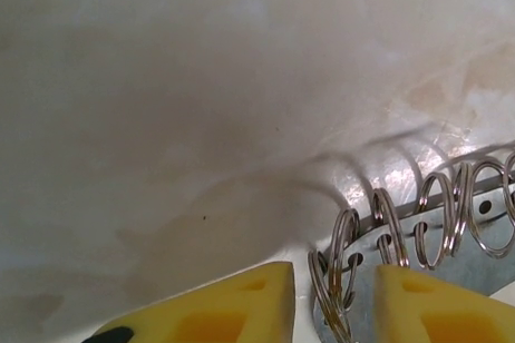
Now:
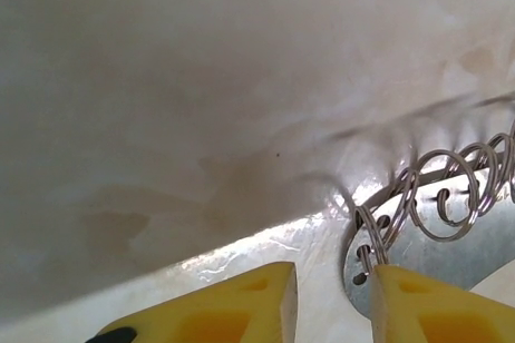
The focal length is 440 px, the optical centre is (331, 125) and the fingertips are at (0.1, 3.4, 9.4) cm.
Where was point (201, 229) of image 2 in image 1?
[124, 303]
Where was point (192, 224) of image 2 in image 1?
[112, 299]
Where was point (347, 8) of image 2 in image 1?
[268, 54]
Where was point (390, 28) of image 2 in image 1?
[321, 71]
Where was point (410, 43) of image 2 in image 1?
[346, 85]
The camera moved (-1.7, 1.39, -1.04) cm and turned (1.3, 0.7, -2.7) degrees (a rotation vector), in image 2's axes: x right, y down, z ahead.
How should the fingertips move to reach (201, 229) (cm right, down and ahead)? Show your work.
In image 1: (124, 303)
Lens distortion: small
Without the rotation = (124, 303) rotated by (-1.3, -0.7, 2.7) degrees = (107, 306)
Parallax in x = 107 - 201 = -94 px
Pixels from centre = 107 - 331 = -224 px
Depth = (focal length * move right - pixels from centre * move ahead) / parallax = (440 * (-1.7) - (-224) * (-1.04)) / (-94) = (-748 - 232.96) / (-94) = -980.96 / (-94) = 10.4 cm
Right of the camera = (x - centre x) * depth / focal length = (201 - 331) * 10.4 / 440 = -3.1 cm
Down from the camera = (y - centre y) * depth / focal length = (229 - 125) * 10.4 / 440 = 2.5 cm
Offset = (right, down, depth) - fingertips = (-3.1, 2.5, 10.4) - (0.1, 3.4, 9.4) = (-3.2, -0.9, 1.0) cm
If I closed now, would that point be between the fingertips? maybe
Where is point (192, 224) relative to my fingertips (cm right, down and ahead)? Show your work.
In image 1: (112, 299)
Lens distortion: small
Without the rotation = (112, 299) rotated by (-1.3, -0.7, 2.7) degrees = (95, 301)
Parallax in x = 95 - 192 = -97 px
Pixels from centre = 95 - 331 = -236 px
Depth = (focal length * move right - pixels from centre * move ahead) / parallax = (440 * (-1.7) - (-236) * (-1.04)) / (-97) = (-748 - 245.44) / (-97) = -993.44 / (-97) = 10.2 cm
Right of the camera = (x - centre x) * depth / focal length = (192 - 331) * 10.2 / 440 = -3.2 cm
Down from the camera = (y - centre y) * depth / focal length = (224 - 125) * 10.2 / 440 = 2.3 cm
Offset = (right, down, depth) - fingertips = (-3.2, 2.3, 10.2) - (0.1, 3.4, 9.4) = (-3.3, -1.1, 0.8) cm
If I closed now, would that point be between the fingertips? maybe
